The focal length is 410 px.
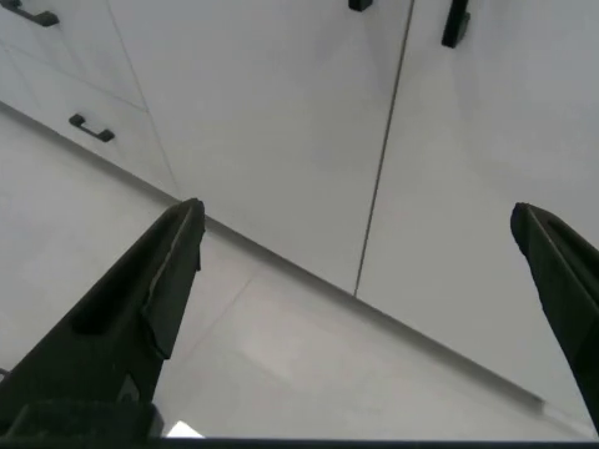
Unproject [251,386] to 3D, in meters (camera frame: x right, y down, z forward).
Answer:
(-0.082, 0.283, 0.717)

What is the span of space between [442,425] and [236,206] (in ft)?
1.666

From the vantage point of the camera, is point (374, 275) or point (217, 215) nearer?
point (374, 275)

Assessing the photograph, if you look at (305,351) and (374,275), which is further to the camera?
(305,351)

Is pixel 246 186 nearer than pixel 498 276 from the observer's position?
No

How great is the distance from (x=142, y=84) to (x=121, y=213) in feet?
1.450

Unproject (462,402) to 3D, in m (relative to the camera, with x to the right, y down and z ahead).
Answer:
(0.288, 0.314, 0.692)

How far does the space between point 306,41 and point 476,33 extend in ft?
0.512

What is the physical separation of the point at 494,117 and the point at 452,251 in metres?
0.175

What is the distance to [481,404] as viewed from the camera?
688 mm

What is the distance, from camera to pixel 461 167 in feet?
1.209

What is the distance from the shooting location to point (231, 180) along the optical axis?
0.621 metres

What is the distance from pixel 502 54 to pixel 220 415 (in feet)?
2.172

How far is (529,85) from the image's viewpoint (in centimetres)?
28.5

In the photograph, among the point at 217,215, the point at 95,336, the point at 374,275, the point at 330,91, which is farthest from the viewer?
the point at 217,215

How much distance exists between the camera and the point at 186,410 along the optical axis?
2.270 feet

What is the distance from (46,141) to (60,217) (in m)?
0.275

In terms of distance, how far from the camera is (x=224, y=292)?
827 millimetres

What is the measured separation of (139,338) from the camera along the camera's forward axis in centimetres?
8.5

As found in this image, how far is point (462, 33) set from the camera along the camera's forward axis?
0.284m

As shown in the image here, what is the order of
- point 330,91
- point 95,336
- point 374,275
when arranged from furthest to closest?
point 374,275, point 330,91, point 95,336

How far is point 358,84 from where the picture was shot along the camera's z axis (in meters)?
0.375

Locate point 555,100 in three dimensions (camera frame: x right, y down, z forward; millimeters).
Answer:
(188, -91, 282)
